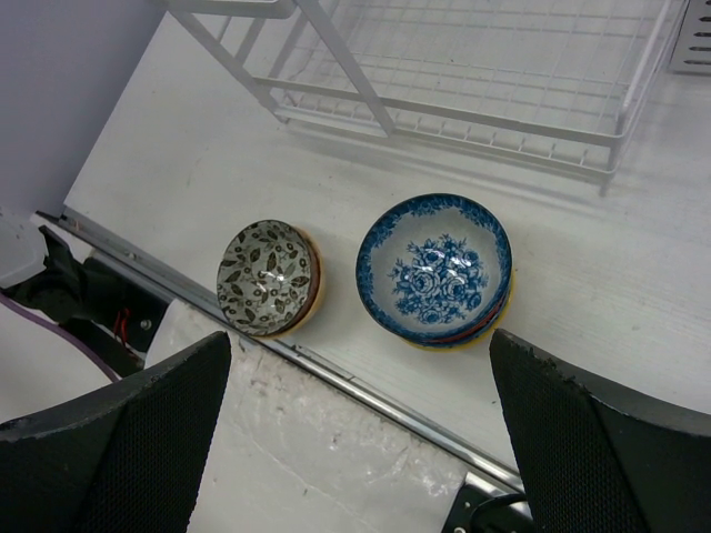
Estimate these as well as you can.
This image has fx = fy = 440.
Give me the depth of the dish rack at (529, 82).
Estimated at 17.4 in.

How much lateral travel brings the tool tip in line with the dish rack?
Close to 6.7 in to the right.

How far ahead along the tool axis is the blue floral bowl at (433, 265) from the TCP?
6.2 in.

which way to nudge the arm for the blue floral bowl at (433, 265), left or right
I'm going with right.

